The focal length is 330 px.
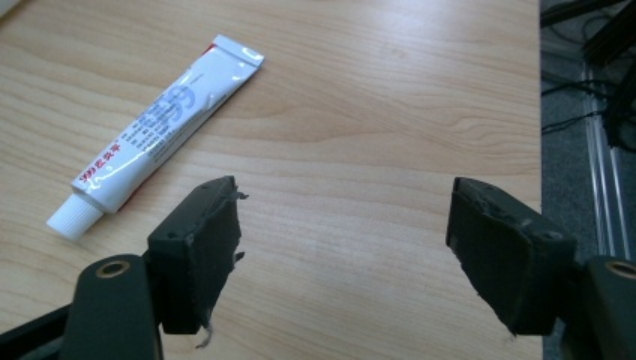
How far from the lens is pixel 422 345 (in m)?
0.142

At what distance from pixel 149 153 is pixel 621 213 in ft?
3.779

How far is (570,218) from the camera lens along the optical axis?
2.810ft

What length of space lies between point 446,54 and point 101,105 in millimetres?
212

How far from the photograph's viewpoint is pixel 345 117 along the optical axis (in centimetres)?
18.8

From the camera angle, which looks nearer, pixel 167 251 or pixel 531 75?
pixel 167 251

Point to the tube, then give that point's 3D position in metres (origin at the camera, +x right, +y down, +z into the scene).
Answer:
(161, 125), at (-0.076, -0.026, 0.158)

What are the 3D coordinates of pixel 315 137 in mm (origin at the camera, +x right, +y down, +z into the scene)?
(-1, -23, 181)

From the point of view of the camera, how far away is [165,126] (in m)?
0.158

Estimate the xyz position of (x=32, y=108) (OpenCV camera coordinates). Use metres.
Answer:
(-0.153, -0.038, 0.174)

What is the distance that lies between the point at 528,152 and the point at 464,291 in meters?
0.095

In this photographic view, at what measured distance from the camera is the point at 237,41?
20.5cm

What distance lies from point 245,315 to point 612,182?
3.771 feet

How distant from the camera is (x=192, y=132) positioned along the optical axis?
0.564 feet

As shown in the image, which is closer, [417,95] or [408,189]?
[408,189]

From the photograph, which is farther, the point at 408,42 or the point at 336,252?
the point at 408,42

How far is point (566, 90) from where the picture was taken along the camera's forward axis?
102.4 cm

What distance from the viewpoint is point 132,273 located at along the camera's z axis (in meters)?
0.063
